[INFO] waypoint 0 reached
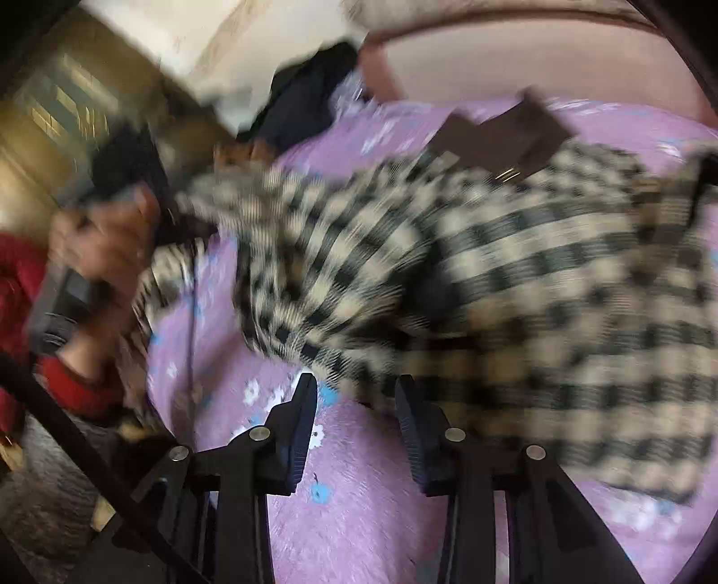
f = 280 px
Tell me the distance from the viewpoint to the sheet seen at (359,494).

15.5 cm

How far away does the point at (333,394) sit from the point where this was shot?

20.8 cm

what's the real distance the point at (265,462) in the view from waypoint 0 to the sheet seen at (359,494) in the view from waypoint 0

12.0 cm

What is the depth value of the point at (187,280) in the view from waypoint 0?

50.7 cm

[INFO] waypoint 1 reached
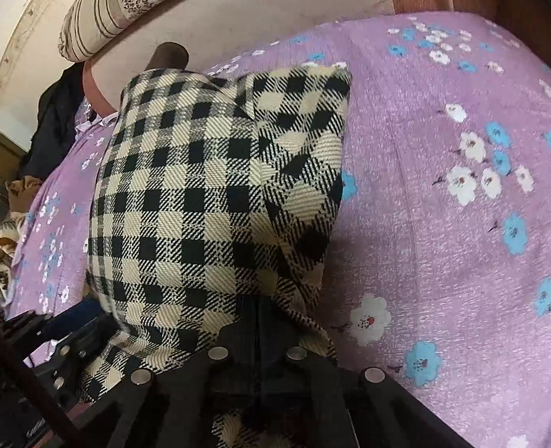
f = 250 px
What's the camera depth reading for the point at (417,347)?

9.8 cm

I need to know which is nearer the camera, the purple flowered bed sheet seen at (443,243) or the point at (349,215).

The purple flowered bed sheet seen at (443,243)

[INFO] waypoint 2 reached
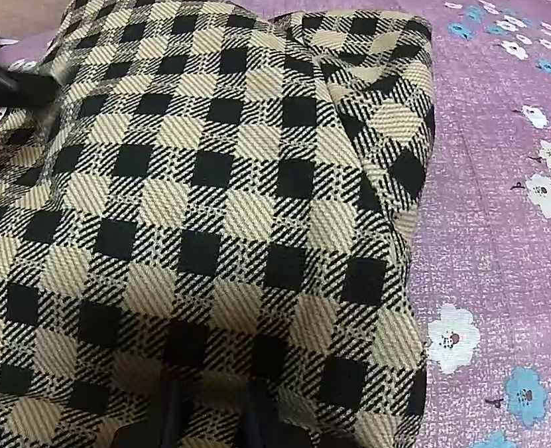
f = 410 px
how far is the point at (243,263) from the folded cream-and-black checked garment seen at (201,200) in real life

2.4 cm

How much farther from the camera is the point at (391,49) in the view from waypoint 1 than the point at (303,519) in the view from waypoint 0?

4.3 cm

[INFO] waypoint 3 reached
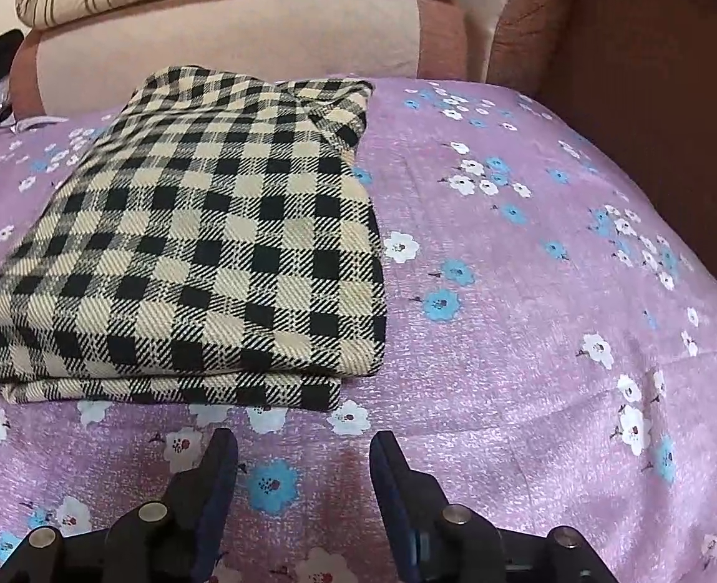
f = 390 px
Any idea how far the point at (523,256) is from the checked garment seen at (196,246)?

19.8 cm

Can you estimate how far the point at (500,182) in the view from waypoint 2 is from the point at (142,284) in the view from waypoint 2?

17.8 cm

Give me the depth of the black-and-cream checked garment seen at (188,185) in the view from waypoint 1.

10.5 cm

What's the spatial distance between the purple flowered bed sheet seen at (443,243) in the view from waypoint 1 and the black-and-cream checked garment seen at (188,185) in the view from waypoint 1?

13.4 cm

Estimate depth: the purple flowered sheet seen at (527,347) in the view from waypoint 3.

18.5 cm

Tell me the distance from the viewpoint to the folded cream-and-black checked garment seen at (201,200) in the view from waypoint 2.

12.2 cm

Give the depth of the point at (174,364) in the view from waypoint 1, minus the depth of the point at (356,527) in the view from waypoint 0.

-4.7 cm

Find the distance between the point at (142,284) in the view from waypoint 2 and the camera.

11.2 cm

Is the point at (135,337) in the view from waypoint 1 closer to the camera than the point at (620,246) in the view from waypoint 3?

Yes

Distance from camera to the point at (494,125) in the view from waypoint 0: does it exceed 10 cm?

Yes

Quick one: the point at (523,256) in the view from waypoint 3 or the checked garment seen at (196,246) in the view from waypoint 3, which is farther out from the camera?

The point at (523,256) in the view from waypoint 3

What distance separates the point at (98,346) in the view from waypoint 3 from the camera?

12.5 cm

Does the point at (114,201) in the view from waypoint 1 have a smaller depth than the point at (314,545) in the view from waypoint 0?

Yes

